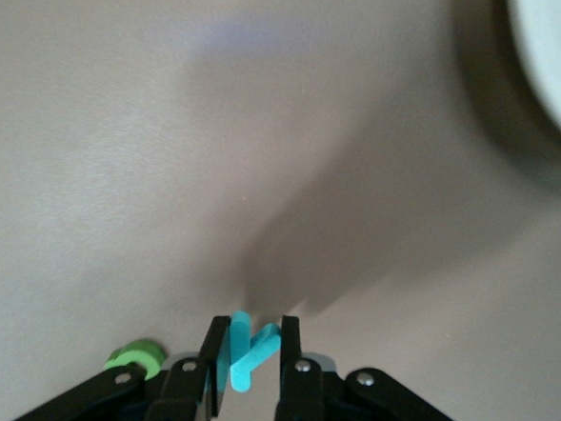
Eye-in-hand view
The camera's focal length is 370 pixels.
Input: What is the depth value of pixel [458, 307]?
A) 132 millimeters B) 188 millimeters
Output: B
Input: How far does pixel [443, 216] lie from the point of view of this shot?
A) 118 millimeters B) 254 millimeters C) 173 millimeters D) 374 millimeters
Output: C
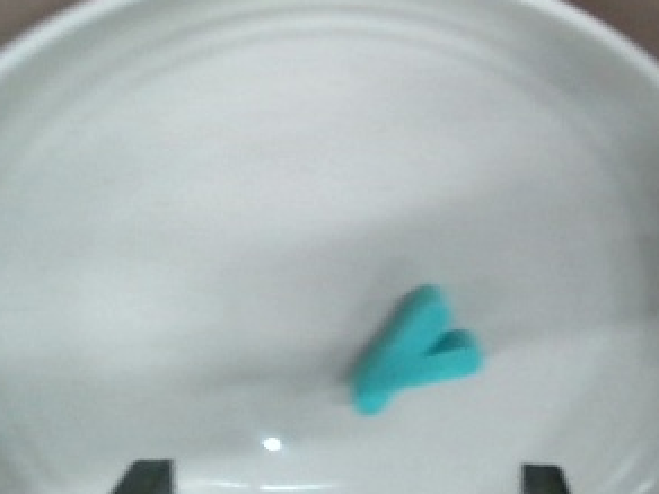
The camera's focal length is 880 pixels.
Input: What is the depth value of pixel [511, 71]?
A) 824 millimeters B) 490 millimeters C) 173 millimeters D) 291 millimeters
Output: C
Input: How far does pixel [267, 398] lie from the point of view of this shot?
A) 643 millimeters B) 218 millimeters C) 448 millimeters D) 312 millimeters
Output: B
